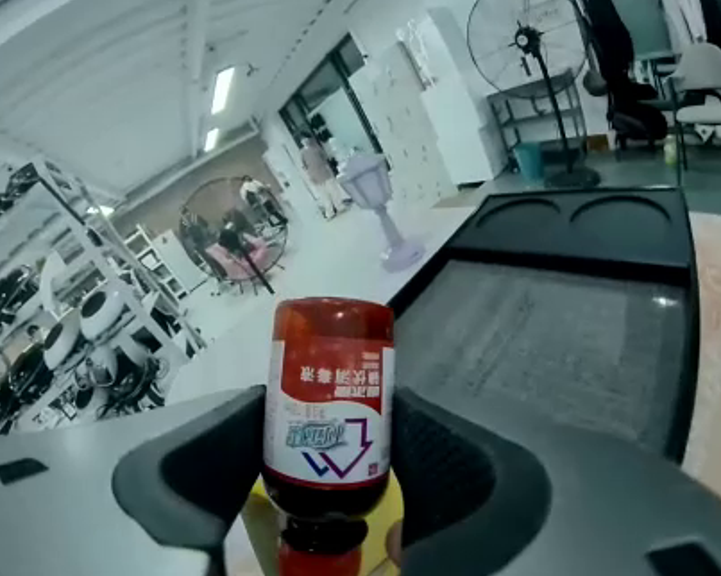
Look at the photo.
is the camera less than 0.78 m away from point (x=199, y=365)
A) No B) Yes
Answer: B) Yes
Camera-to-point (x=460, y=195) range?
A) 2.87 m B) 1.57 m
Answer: A) 2.87 m
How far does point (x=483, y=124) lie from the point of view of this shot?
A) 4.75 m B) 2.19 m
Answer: B) 2.19 m
